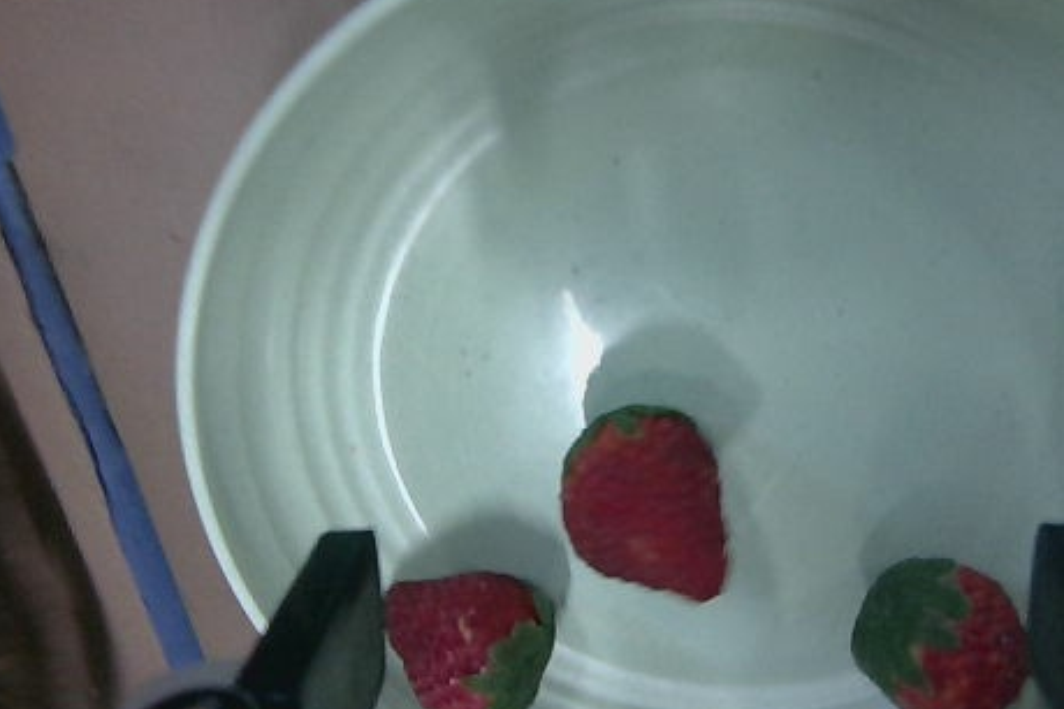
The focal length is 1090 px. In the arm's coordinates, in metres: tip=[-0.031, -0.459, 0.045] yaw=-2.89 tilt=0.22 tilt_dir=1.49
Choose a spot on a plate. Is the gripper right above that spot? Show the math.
Plate: at (789, 161)
Spot straight below the gripper: (710, 390)
Offset right in the image: about 0.013 m
Offset up in the image: about 0.045 m
Image right, in the arm's axes = (cos(yaw), sin(yaw)) = (cos(-2.89), sin(-2.89)) = (-0.969, -0.249)
Image up, in the arm's axes = (-sin(yaw), cos(yaw)) = (0.249, -0.969)
Move = offset right * image right + offset up * image up = 0.013 * (-0.969, -0.249) + 0.045 * (0.249, -0.969) = (-0.001, -0.047) m
New position = tip + move = (-0.031, -0.459) + (-0.001, -0.047) = (-0.032, -0.506) m
Distance to move = sqrt((-0.001)^2 + (-0.047)^2) = 0.047 m
Lined up (within 0.02 m)? 0.047 >= 0.02, so no
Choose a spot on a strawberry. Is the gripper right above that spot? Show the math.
Strawberry: at (640, 473)
Spot straight below the gripper: (710, 390)
Offset right in the image: about -0.013 m
Offset up in the image: about -0.010 m
Image right, in the arm's axes = (cos(yaw), sin(yaw)) = (cos(-2.89), sin(-2.89)) = (-0.969, -0.249)
Image up, in the arm's axes = (-sin(yaw), cos(yaw)) = (0.249, -0.969)
Move = offset right * image right + offset up * image up = -0.013 * (-0.969, -0.249) + (-0.010) * (0.249, -0.969) = (0.010, 0.013) m
New position = tip + move = (-0.031, -0.459) + (0.010, 0.013) = (-0.021, -0.446) m
Distance to move = sqrt(0.010^2 + 0.013^2) = 0.016 m
Lined up (within 0.02 m)? 0.016 < 0.02, so yes
